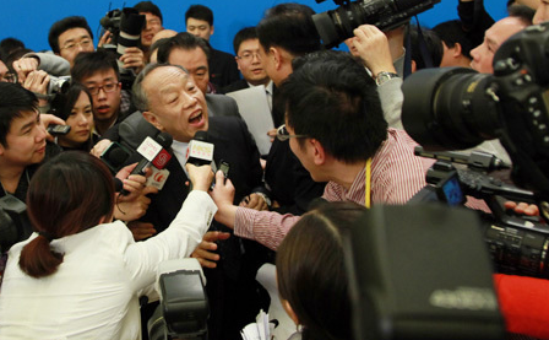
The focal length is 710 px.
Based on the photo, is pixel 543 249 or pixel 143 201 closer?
pixel 543 249

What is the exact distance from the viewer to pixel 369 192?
64.1 inches

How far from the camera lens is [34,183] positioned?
1549mm

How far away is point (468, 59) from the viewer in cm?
295

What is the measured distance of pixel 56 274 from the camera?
5.01 ft

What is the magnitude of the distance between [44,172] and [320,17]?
37.4 inches

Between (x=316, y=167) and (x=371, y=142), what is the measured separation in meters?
0.14

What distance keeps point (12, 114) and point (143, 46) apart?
5.97 ft

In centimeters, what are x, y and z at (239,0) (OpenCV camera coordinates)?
(-19, -91, 380)

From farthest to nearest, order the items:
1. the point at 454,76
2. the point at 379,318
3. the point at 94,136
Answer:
the point at 94,136, the point at 454,76, the point at 379,318

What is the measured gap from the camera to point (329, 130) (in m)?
1.63

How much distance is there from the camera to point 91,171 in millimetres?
1587

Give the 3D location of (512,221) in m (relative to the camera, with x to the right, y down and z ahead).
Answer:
(0.39, 0.08, 1.24)

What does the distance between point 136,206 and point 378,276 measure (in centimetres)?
166

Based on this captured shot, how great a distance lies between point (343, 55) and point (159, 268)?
2.43ft

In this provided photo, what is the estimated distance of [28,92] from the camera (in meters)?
2.12

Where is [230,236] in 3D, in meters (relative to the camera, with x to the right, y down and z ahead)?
(-0.14, 0.20, 2.19)

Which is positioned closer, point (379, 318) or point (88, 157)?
point (379, 318)

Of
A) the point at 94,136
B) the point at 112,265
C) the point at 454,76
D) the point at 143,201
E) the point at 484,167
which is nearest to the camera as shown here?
the point at 454,76

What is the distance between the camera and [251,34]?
3.47 metres

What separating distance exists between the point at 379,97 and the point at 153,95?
84 cm

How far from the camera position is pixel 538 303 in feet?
4.24
